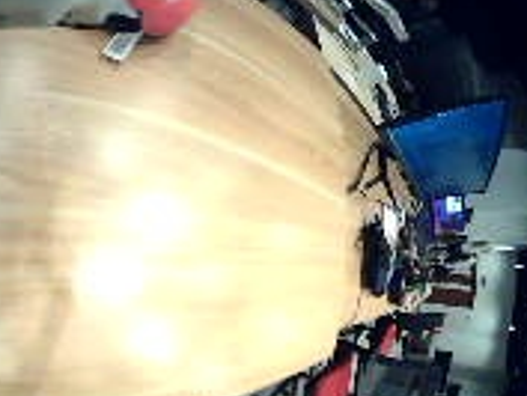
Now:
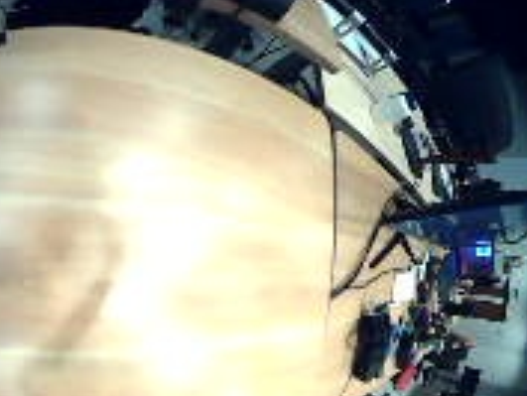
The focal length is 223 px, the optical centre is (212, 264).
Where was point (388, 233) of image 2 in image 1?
[374, 169]
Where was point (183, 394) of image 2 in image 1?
[255, 204]
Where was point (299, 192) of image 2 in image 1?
[317, 90]
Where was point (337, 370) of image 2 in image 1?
[351, 276]
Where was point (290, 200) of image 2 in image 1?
[312, 92]
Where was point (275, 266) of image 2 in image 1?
[310, 128]
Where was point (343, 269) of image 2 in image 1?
[346, 176]
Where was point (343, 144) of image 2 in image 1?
[337, 87]
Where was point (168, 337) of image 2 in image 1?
[244, 140]
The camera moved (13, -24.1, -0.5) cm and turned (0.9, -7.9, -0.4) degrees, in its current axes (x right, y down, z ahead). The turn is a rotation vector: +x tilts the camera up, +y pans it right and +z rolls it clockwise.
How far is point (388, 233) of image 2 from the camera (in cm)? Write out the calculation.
In image 1: (374, 169)
Lens distortion: too large to triangulate
Depth by eye ≈ 59.4 cm
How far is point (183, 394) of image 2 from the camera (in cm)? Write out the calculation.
In image 1: (255, 204)
Lens distortion: too large to triangulate
Depth by eye ≈ 26.7 cm
